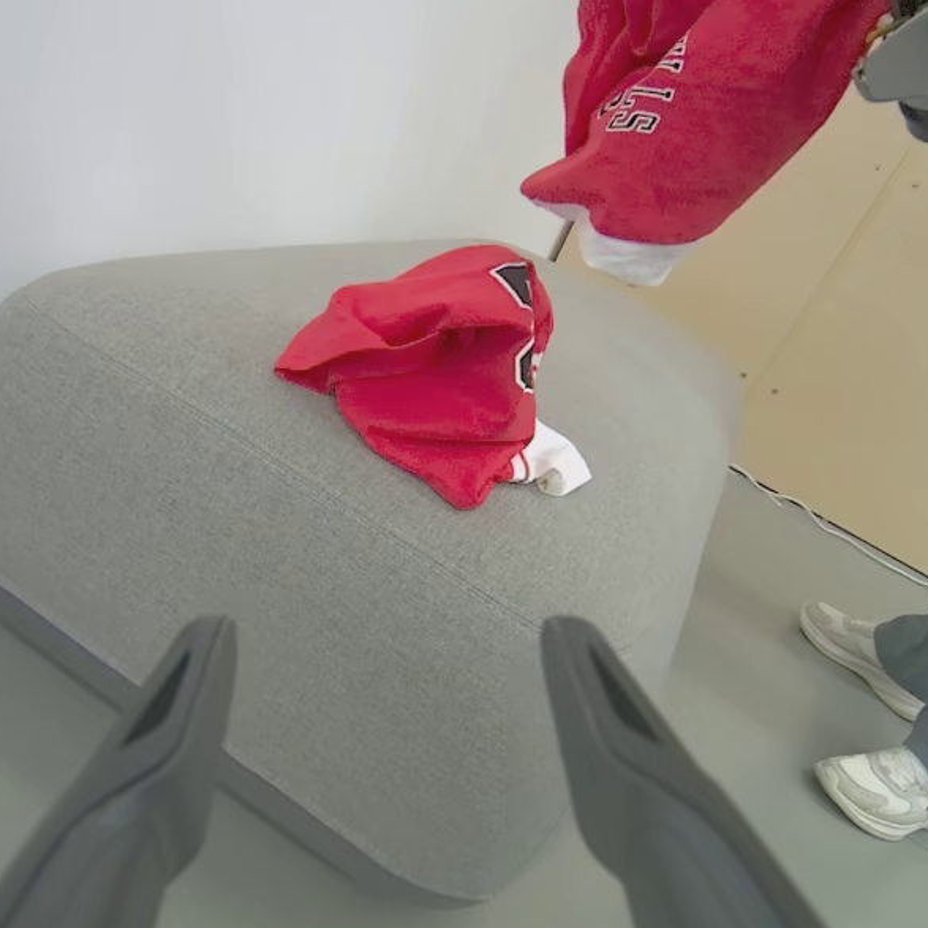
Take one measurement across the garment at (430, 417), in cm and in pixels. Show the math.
Physical size ≈ 14.1 cm
Edge pixels: (399, 276), (450, 503)
Apparent size = sqrt((450 - 399)^2 + (503 - 276)^2) = 233 px
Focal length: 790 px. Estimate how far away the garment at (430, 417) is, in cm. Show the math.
Depth = focal length * physical size / apparent size = 790 * 14.1 / 233 = 47.8 cm
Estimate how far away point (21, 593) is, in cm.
60.3
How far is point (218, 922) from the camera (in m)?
0.569
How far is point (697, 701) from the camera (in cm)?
103.6
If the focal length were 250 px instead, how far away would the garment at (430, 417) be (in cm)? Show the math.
Depth = focal length * physical size / apparent size = 250 * 14.1 / 233 = 15.1 cm
